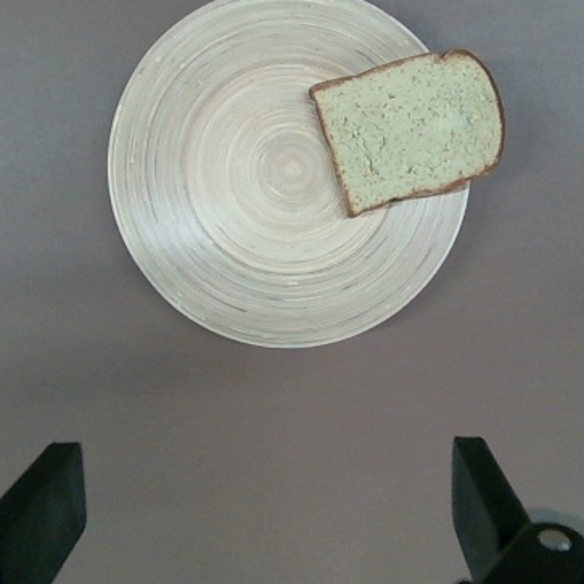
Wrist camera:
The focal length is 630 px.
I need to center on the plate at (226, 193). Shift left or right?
Left.

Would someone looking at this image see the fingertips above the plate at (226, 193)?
No.

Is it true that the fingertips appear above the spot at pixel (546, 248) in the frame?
No.

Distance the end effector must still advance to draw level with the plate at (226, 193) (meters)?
About 0.392 metres.

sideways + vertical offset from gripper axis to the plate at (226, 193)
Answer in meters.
Left 0.065 metres, then up 0.048 metres.

